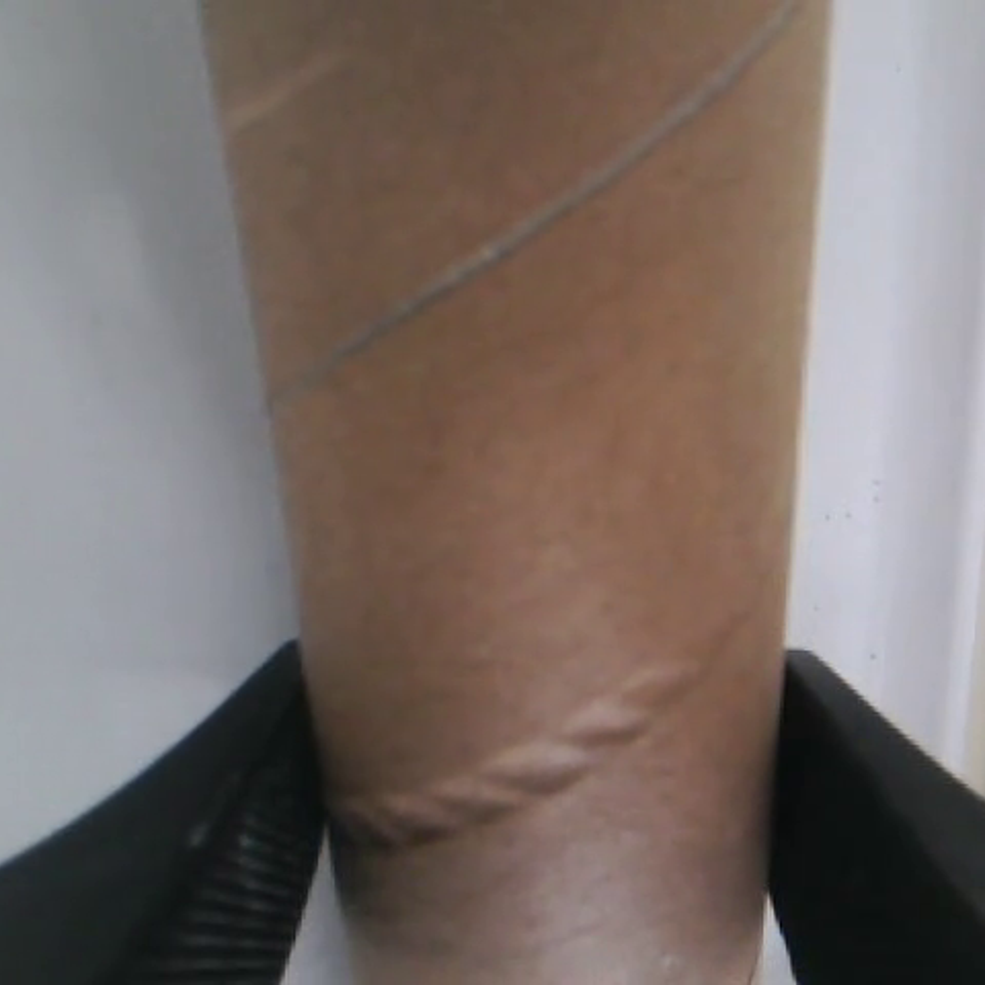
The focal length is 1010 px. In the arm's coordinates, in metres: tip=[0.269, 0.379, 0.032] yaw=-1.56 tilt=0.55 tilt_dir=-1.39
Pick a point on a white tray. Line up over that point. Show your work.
White tray: at (64, 411)
Where the gripper would land: (438, 621)
Gap right in the picture ~ -0.045 m
Gap up in the picture ~ 0.035 m
Picture right, in the arm's axes = (cos(yaw), sin(yaw)) = (cos(-1.56), sin(-1.56)) = (0.011, -1.000)
Picture up, in the arm's axes = (-sin(yaw), cos(yaw)) = (1.000, 0.011)
Move = gap right * picture right + gap up * picture up = -0.045 * (0.011, -1.000) + 0.035 * (1.000, 0.011) = (0.035, 0.045) m
Goal = tip + move = (0.269, 0.379) + (0.035, 0.045) = (0.304, 0.424) m
Length of the move = sqrt(0.035**2 + 0.045**2) = 0.057 m
Lined up already (within 0.02 m)? 0.057 >= 0.02, so no
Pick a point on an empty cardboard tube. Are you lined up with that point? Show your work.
Empty cardboard tube: at (538, 411)
Where the gripper would land: (438, 621)
Gap right in the picture ~ -0.021 m, ignoring height (the point only appears right of the landing spot because of the viewpoint)
Gap up in the picture ~ 0.046 m
Picture right, in the arm's axes = (cos(yaw), sin(yaw)) = (cos(-1.56), sin(-1.56)) = (0.011, -1.000)
Picture up, in the arm's axes = (-sin(yaw), cos(yaw)) = (1.000, 0.011)
Move = gap right * picture right + gap up * picture up = -0.021 * (0.011, -1.000) + 0.046 * (1.000, 0.011) = (0.046, 0.022) m
Goal = tip + move = (0.269, 0.379) + (0.046, 0.022) = (0.315, 0.401) m
Length of the move = sqrt(0.046**2 + 0.022**2) = 0.051 m
Lined up (within 0.02 m)? 0.051 >= 0.02, so no
